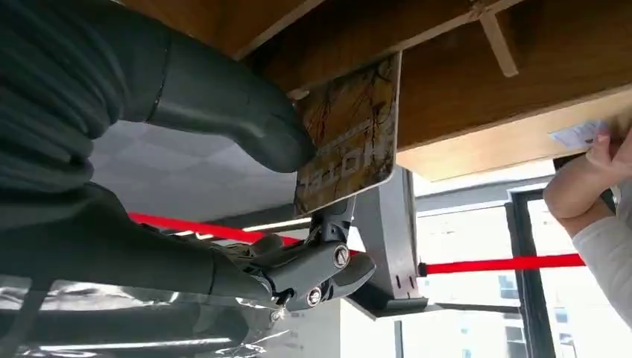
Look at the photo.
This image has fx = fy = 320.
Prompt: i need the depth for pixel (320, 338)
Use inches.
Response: About 125.5 in.

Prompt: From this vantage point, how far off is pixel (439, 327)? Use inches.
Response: Roughly 141.7 in.

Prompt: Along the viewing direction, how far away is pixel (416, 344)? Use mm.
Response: Roughly 3725 mm.

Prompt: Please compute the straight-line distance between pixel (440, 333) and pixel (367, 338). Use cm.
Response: They're about 88.5 cm apart.

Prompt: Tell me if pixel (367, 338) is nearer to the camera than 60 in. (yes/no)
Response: No.

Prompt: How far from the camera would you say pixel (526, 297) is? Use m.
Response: That's 2.898 m.

